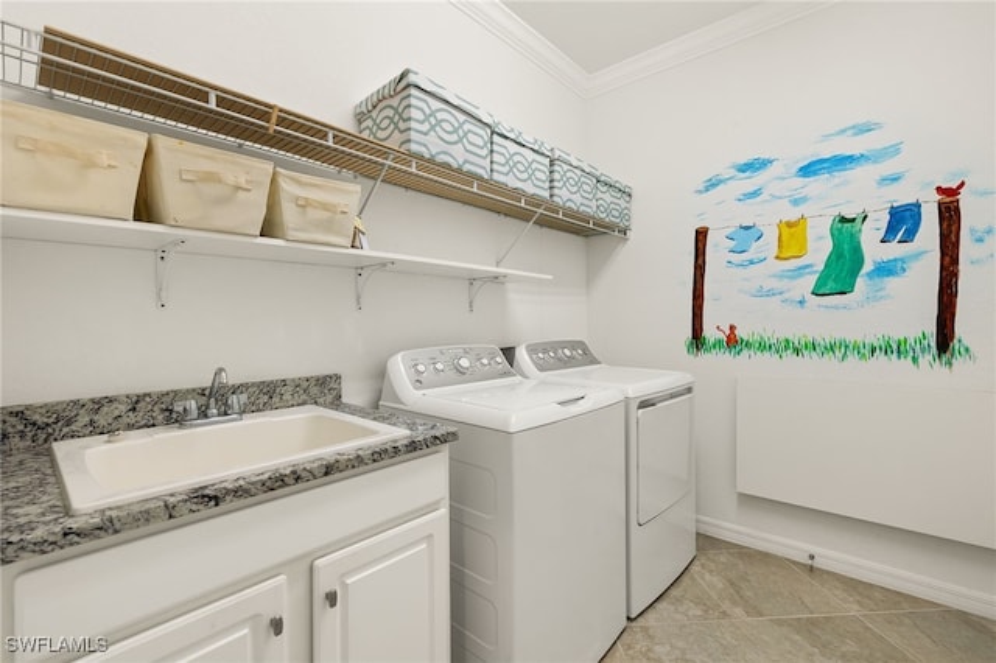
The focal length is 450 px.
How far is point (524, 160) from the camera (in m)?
2.008
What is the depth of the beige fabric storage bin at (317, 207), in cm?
131.2
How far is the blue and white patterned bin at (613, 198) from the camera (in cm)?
268.4
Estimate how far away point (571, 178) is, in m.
2.330
